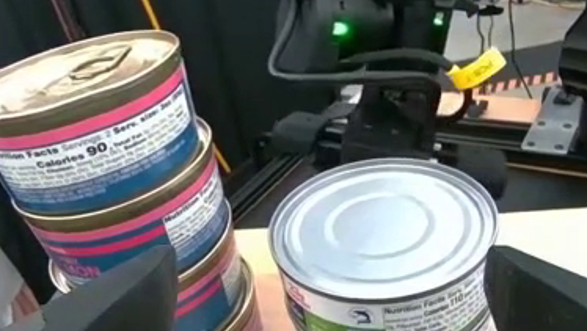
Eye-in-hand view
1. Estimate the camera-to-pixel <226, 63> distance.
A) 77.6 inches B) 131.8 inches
A)
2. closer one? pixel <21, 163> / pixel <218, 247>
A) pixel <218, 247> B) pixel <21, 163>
B)
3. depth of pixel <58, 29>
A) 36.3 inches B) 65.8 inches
B)
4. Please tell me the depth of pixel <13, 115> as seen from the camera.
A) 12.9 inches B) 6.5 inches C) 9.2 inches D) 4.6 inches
B)
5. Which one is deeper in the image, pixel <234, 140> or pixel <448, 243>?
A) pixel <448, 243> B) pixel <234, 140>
B)
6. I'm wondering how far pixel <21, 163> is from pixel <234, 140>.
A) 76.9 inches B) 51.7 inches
A)
